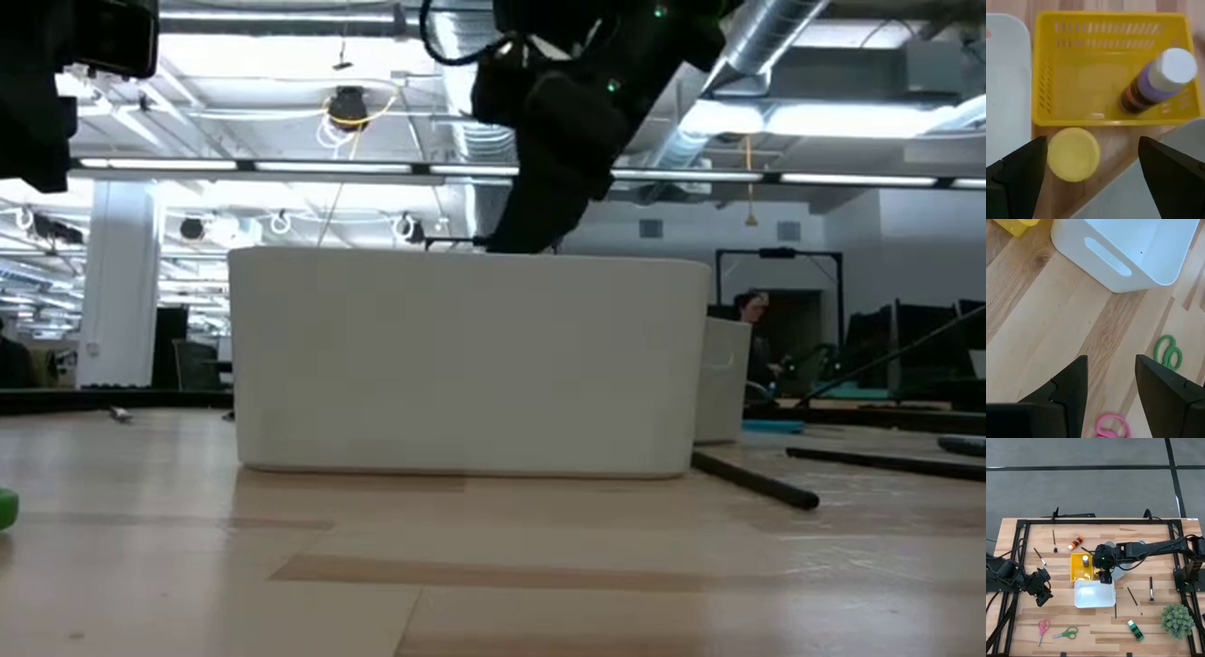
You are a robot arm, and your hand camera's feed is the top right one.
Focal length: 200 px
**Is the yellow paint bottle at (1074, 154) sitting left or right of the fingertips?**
Left

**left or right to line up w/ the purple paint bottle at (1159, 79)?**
Right

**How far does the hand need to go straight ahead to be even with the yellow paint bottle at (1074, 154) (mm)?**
8 millimeters

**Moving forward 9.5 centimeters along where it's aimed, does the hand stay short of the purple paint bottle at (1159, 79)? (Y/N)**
N

